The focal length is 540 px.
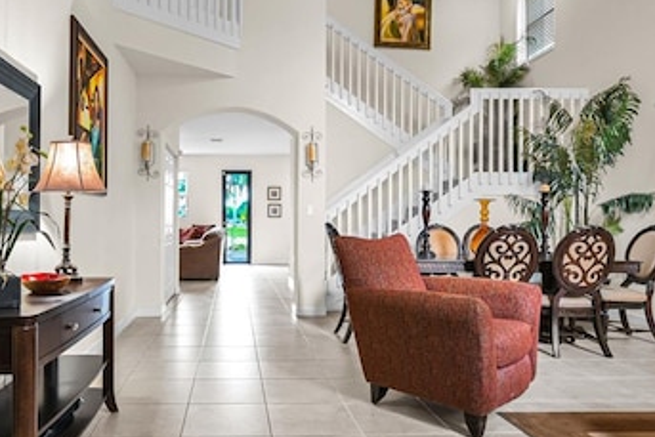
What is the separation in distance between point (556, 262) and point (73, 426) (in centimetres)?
367

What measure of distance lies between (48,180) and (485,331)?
217 cm

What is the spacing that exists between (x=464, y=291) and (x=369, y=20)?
21.5ft

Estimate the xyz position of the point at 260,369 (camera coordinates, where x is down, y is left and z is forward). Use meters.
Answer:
(1.08, 0.50, 3.76)

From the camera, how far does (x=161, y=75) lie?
18.3ft

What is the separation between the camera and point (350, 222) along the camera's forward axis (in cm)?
632

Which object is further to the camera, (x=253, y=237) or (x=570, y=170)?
(x=253, y=237)

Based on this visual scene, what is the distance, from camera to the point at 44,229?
2.89 m

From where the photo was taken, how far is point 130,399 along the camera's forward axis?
2.99 m

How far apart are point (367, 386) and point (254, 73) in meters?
3.74

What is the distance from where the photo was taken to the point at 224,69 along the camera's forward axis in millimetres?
5596

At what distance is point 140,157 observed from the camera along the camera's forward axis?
5.65 meters

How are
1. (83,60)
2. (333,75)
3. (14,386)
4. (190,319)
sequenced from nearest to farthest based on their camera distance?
(14,386)
(83,60)
(190,319)
(333,75)

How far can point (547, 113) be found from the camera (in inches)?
271

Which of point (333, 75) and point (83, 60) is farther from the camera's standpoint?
point (333, 75)

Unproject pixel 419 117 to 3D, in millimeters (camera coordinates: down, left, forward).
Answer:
(-1366, -1174, 7688)

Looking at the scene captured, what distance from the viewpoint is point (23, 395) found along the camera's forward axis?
1579 mm

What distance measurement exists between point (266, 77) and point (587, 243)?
11.4 feet

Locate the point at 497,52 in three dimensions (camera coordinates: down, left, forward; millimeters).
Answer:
(-2495, -2471, 8774)

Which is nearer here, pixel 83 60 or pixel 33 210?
pixel 33 210

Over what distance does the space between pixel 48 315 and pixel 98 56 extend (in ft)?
9.25

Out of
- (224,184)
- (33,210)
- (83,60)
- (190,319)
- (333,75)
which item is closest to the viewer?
(33,210)

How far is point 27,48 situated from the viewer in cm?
267
